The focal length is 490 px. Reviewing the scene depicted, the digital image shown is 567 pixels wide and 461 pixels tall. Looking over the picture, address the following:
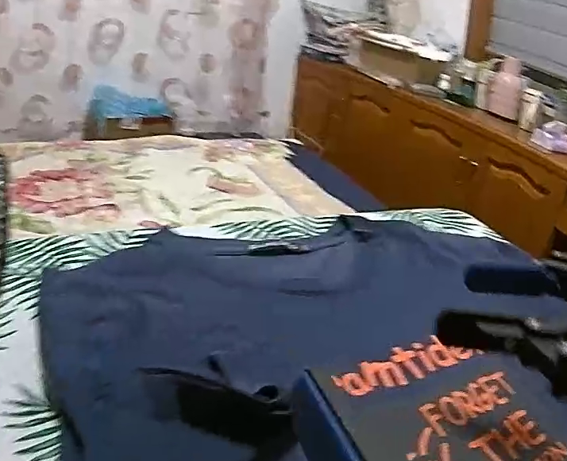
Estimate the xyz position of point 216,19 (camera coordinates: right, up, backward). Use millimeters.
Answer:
(-246, 919, -2001)

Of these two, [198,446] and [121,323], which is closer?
[198,446]

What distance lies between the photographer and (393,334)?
1.151ft

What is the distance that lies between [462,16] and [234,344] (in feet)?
6.872

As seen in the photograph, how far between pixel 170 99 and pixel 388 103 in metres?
0.932

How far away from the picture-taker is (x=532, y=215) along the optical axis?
1416 mm

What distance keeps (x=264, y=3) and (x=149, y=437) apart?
2167 millimetres

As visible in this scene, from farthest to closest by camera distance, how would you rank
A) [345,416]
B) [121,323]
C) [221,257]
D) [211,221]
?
1. [211,221]
2. [221,257]
3. [121,323]
4. [345,416]

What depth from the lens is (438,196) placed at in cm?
173.4

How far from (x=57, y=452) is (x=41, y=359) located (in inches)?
2.68

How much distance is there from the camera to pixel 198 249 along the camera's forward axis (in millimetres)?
390

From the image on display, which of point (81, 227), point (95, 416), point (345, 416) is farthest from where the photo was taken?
point (81, 227)

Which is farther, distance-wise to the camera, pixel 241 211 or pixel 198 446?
pixel 241 211

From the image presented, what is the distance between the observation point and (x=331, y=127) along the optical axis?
7.202 feet

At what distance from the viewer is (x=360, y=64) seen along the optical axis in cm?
199.5

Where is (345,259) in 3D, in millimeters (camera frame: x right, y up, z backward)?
(55, -25, -433)

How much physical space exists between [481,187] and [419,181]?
0.283 metres

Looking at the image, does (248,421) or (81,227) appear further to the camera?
(81,227)

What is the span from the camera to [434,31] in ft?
6.661

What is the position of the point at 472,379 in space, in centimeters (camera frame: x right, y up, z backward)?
(14.2, -10.0, -32.3)

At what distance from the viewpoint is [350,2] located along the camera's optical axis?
2.336 m

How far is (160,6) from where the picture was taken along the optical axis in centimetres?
187.0

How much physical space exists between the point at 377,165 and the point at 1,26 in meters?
1.593
